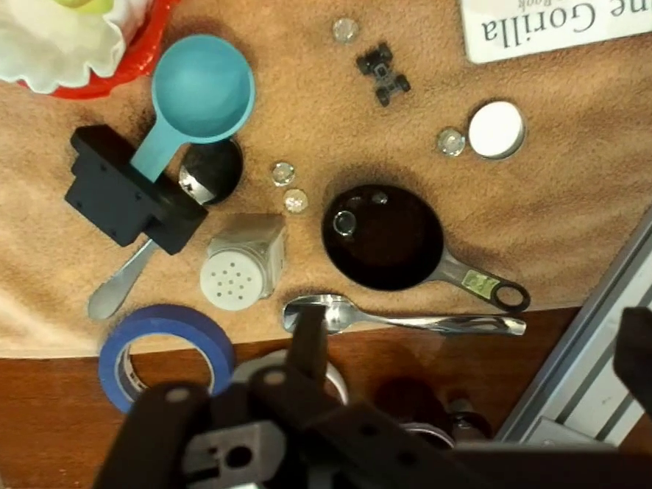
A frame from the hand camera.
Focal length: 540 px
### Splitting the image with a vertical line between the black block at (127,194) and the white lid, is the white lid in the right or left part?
right

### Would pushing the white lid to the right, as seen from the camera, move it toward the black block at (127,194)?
no

